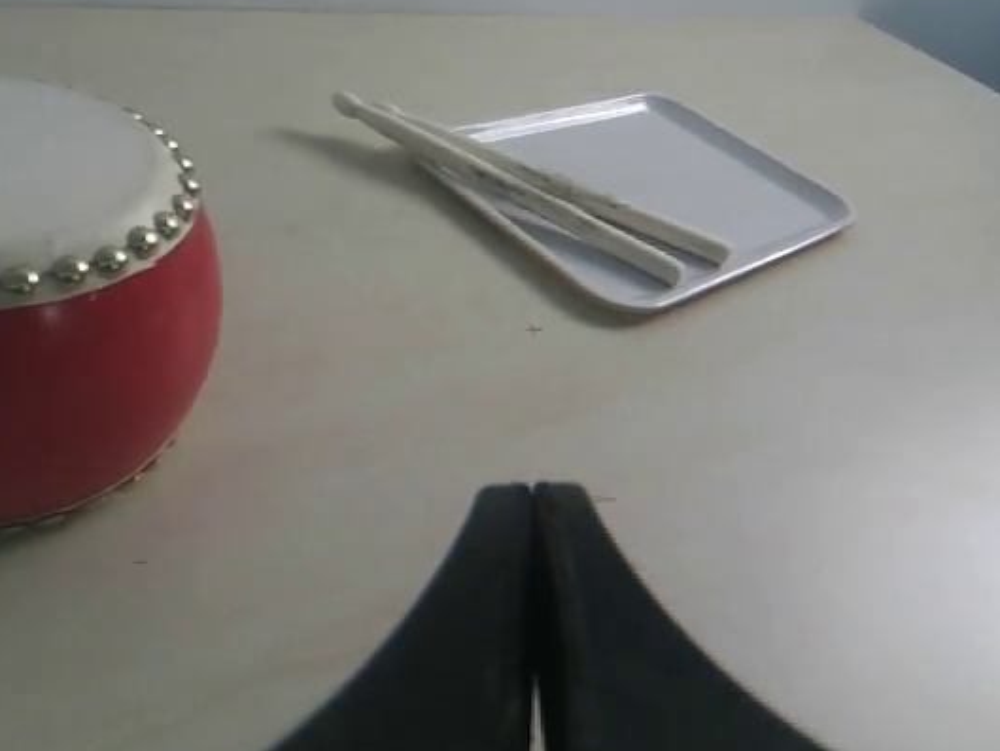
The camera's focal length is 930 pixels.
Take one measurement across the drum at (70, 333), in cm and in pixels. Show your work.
Actual span ≈ 13.7 cm
Endpoints: (70, 91), (70, 509)
Apparent span = 509 - 91 = 418 px
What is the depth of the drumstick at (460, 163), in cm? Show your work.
Actual span ≈ 22.8 cm
Endpoints: (333, 98), (681, 276)
Apparent span = sqrt((681 - 333)^2 + (276 - 98)^2) = 391 px
Distance = focal length * actual span / apparent span = 930 * 22.8 / 391 = 54.2 cm
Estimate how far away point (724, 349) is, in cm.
47.3
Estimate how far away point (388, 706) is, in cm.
7.0
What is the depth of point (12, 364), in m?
0.248
